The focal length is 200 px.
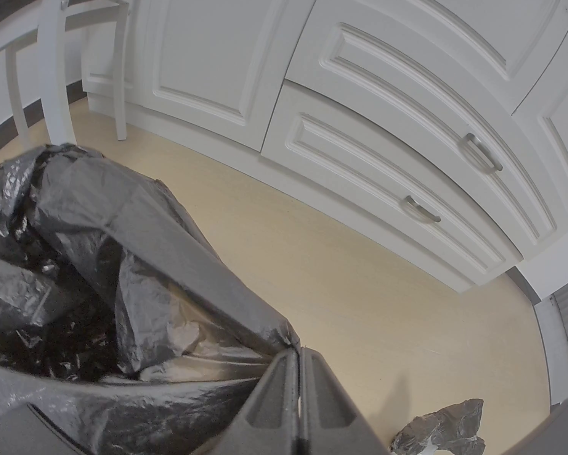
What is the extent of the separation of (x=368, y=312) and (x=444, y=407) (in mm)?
326

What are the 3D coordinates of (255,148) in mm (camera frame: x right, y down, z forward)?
(-69, -192, 466)

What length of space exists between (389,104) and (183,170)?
1.575ft

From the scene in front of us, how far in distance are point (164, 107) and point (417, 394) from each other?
3.055 ft

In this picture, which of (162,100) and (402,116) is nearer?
(402,116)

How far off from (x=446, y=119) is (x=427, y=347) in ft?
1.650

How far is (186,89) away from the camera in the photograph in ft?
1.339

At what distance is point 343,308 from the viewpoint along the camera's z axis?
0.365 metres

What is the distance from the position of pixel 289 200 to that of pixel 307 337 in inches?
13.36

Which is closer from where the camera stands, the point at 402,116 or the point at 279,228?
the point at 402,116

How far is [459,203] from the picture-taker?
1.160ft

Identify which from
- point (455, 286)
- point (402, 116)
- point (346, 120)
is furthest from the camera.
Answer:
point (455, 286)

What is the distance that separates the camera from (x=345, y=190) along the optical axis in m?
0.454

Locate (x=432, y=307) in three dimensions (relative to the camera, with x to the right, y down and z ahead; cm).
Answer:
(42.9, 22.2, 44.8)

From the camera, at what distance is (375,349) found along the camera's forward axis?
0.324m

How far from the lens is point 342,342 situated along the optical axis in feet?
1.037

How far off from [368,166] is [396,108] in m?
0.133

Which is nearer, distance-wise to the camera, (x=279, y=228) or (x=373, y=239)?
(x=279, y=228)

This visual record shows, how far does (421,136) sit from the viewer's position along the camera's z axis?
0.308 metres

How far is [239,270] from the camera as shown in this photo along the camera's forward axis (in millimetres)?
351

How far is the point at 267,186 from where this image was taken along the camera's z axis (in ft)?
1.755

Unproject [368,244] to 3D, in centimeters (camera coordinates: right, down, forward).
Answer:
(23.4, 4.3, 51.9)

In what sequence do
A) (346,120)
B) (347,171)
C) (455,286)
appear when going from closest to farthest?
1. (346,120)
2. (347,171)
3. (455,286)
